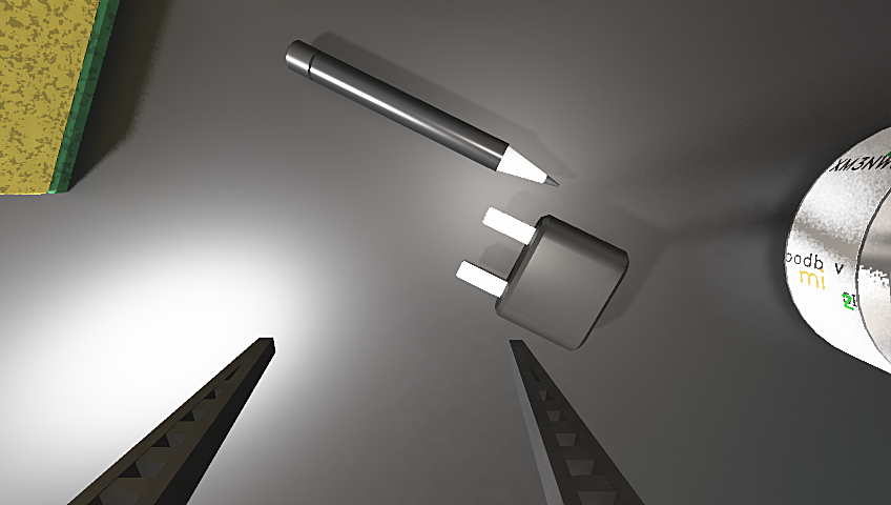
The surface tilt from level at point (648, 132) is 0°.
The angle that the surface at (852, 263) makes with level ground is 89°.
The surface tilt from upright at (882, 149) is 0°.
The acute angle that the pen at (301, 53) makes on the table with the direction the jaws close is 25°.
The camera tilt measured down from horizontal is 78°.
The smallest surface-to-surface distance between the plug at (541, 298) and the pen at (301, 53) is 0.4 in.
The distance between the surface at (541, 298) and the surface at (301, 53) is 4.8 in.
